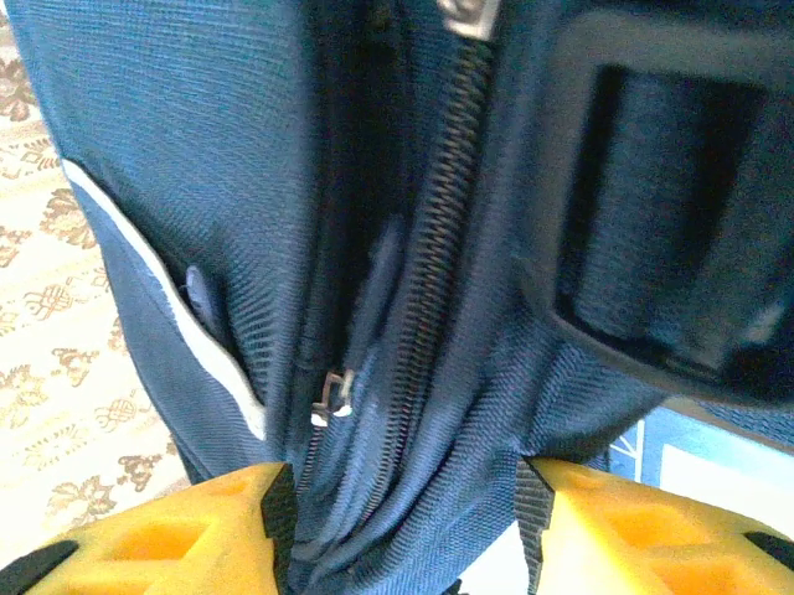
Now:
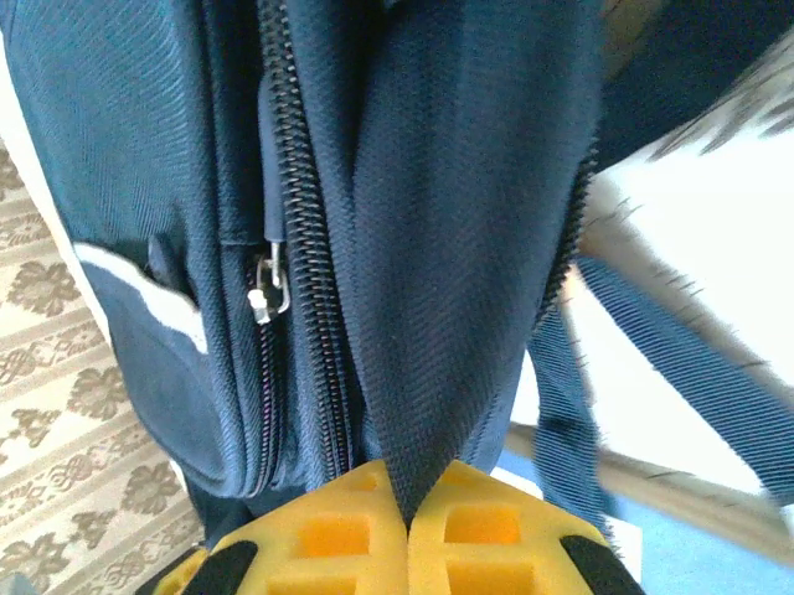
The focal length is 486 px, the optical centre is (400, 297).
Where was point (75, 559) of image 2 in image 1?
[123, 501]
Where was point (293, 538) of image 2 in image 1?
on the gripper
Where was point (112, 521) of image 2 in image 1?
[158, 465]
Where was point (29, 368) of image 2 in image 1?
[66, 305]
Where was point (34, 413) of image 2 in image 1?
[73, 352]
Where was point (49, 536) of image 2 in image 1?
[96, 477]
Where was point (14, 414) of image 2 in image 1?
[53, 352]
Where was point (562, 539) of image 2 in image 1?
on the gripper
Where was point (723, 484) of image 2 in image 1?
out of view
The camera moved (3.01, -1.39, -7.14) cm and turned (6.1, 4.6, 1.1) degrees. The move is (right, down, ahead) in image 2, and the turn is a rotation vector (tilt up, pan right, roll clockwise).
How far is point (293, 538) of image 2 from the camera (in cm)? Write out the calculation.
In image 1: it moves with the camera, so can't triangulate
Depth ≈ 6.5 cm
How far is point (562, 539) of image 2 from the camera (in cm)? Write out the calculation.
In image 1: it moves with the camera, so can't triangulate
Depth ≈ 6.1 cm
